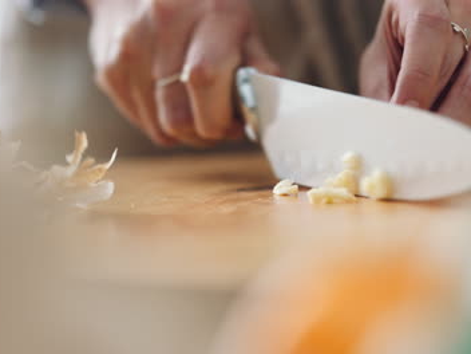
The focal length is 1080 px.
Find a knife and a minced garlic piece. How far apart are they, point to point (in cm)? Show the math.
Knife: pixel (368, 134), depth ≈ 58.2 cm
Minced garlic piece: pixel (331, 196), depth ≈ 59.0 cm
Offset across the image ≈ 3.8 cm
Depth offset = 59.0 - 58.2 = 0.8 cm
Total distance = sqrt(offset across the image^2 + depth offset^2) = sqrt(3.8^2 + 0.8^2) = 3.9 cm
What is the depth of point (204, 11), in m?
0.786
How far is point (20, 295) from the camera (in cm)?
38.7
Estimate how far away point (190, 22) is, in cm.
78.6
